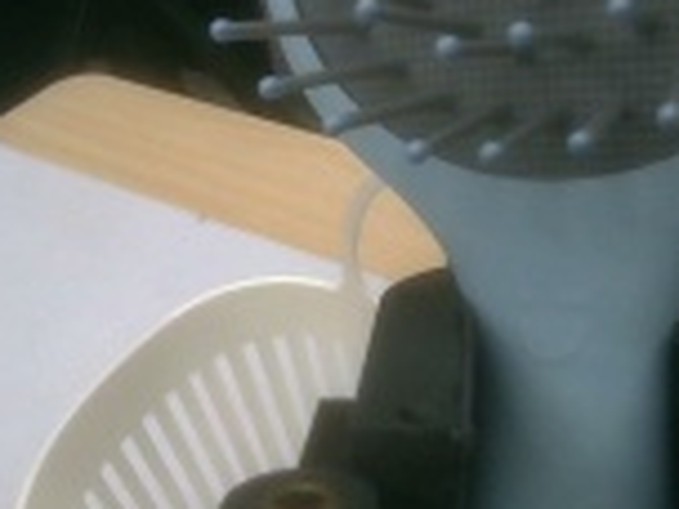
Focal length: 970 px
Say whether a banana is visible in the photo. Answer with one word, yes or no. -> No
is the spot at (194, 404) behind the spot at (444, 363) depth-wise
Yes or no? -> yes
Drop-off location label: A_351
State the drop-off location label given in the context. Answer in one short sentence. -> The drop-off location label is A_351.
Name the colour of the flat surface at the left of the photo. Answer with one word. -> White
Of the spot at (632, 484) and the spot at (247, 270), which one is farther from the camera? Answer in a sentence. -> Seen from the camera, of the spot at (247, 270) and the spot at (632, 484) the further one is the spot at (247, 270).
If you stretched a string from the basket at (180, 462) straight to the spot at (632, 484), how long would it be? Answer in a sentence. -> From the basket at (180, 462) to the spot at (632, 484) it is 7.5 inches.
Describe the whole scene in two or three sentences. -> A blue-grey hairbrush with ball-tipped bristles fills the right side of the view, next to dark gripper parts at the bottom. Behind it are a cream-coloured slotted plastic item and a light wooden piece with rounded corners. They are seen against a white surface, with a dark area at the top left.
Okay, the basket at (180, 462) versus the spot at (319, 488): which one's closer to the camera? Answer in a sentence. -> When the basket at (180, 462) and the spot at (319, 488) are compared by distance to the camera, the closer is the spot at (319, 488).
